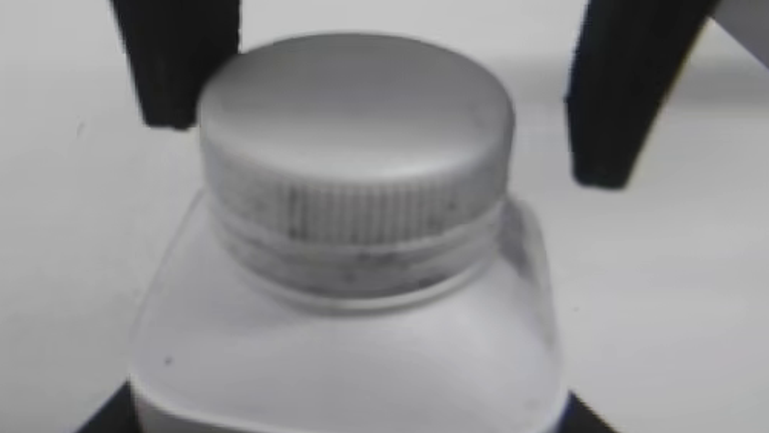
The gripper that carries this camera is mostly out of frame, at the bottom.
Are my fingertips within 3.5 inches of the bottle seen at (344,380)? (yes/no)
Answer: Yes
